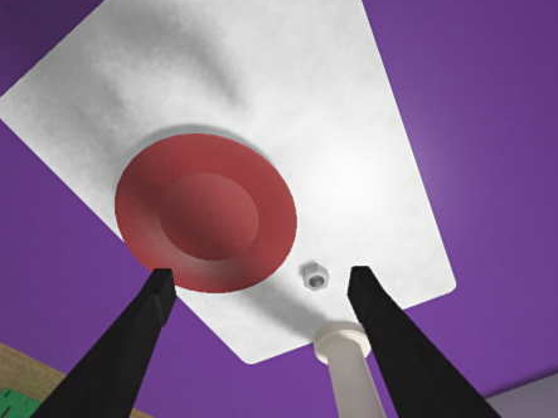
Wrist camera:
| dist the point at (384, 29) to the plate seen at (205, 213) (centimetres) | 26.0 |
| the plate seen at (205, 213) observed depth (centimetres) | 31.5 |
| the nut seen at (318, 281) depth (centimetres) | 36.8 |
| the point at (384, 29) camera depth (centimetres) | 24.9 |
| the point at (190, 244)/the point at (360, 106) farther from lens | point at (190, 244) |
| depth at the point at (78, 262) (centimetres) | 34.4 |
